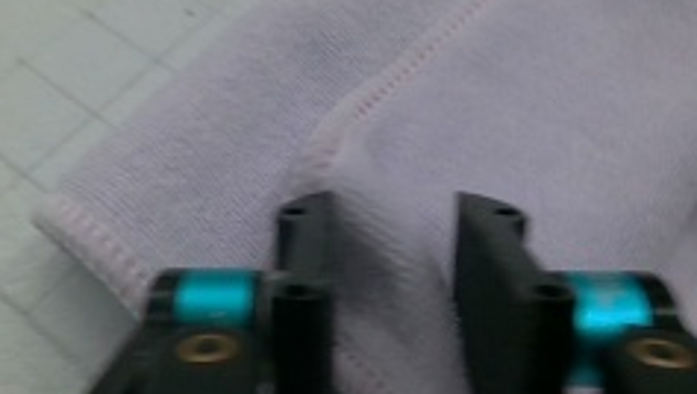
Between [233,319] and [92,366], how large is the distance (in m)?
0.049

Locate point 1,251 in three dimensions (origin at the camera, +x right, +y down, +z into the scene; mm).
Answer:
(-67, 11, 121)

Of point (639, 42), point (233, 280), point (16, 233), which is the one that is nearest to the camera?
point (233, 280)

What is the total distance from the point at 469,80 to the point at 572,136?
0.023m

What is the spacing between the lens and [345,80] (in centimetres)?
13.3

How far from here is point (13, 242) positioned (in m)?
0.122

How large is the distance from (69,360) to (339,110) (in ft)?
0.222

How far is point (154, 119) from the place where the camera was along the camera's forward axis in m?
0.116

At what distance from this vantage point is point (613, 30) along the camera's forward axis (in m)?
0.148

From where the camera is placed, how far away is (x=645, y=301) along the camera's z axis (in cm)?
7.8

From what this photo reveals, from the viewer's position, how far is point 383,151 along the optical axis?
0.375 feet

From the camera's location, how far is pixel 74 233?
99 millimetres

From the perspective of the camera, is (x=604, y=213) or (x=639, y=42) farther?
(x=639, y=42)

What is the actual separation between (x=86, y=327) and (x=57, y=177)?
0.115ft

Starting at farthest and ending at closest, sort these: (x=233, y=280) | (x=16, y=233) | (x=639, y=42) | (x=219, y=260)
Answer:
(x=639, y=42) > (x=16, y=233) > (x=219, y=260) > (x=233, y=280)

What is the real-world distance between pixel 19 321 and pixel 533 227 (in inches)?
3.69

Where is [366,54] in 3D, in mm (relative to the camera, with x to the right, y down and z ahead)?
(4, -31, 139)

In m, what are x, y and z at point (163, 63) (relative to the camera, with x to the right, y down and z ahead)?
(-0.043, -0.031, 0.147)

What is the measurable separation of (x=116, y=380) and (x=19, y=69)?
10.3cm

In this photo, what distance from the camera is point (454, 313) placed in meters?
0.098

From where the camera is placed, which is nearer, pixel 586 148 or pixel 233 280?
pixel 233 280

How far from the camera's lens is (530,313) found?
0.074 m

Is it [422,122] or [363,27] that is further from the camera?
[363,27]
